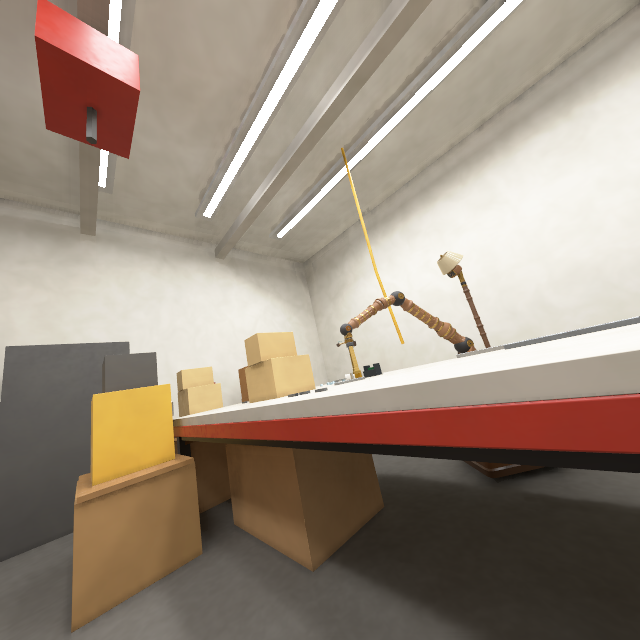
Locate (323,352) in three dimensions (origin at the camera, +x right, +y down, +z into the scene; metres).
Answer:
(0.085, 0.790, 6.035)

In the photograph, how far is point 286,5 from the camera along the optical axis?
2.115 metres

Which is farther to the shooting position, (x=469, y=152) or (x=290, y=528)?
(x=469, y=152)

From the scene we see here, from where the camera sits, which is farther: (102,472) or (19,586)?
(19,586)

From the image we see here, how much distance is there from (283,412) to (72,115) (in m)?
2.544

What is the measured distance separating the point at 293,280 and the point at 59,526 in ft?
17.012

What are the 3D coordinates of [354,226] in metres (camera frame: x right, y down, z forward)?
(0.748, -2.026, 5.380)

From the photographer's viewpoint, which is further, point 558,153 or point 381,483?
point 558,153

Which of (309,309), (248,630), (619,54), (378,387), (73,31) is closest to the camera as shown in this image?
(378,387)

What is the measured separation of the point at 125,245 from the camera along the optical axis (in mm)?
3974

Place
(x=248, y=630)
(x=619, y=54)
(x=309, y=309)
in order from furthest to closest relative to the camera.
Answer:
1. (x=309, y=309)
2. (x=619, y=54)
3. (x=248, y=630)

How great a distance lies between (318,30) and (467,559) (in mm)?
3825

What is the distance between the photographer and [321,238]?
5.684m

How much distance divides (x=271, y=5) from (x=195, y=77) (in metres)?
0.928

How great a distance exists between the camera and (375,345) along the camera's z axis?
16.268ft

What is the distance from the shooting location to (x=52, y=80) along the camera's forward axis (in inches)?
61.56

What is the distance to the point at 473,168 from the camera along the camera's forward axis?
3734 millimetres

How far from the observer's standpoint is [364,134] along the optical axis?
332.2cm

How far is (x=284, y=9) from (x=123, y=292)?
3.848m

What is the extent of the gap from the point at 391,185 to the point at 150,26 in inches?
143.16

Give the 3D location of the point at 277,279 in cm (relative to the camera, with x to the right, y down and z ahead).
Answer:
(-100.6, -95.8, 587.5)

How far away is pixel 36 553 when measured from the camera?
2.139m

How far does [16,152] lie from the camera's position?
9.003 ft
